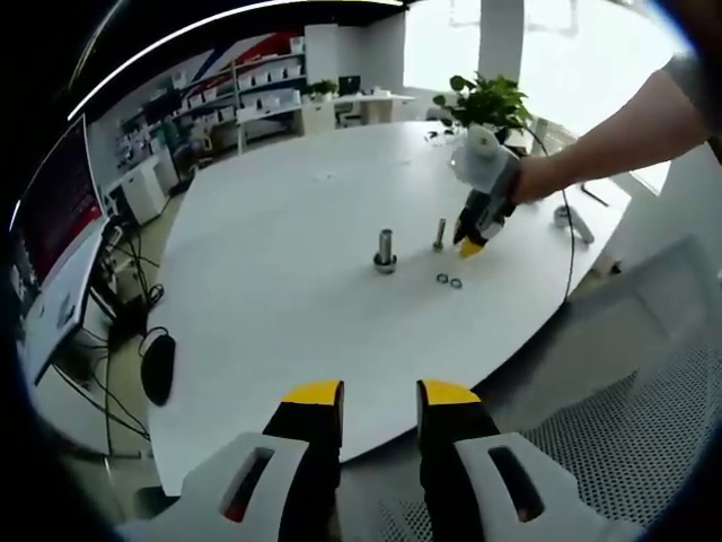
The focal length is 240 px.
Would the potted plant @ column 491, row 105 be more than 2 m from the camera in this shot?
nope

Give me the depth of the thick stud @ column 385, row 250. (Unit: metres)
0.340 m

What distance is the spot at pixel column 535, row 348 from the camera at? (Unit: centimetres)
27.1 cm

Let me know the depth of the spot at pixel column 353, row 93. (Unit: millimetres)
2988 mm

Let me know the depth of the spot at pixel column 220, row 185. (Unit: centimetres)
64.5 cm

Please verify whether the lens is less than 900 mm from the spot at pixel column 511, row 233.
yep

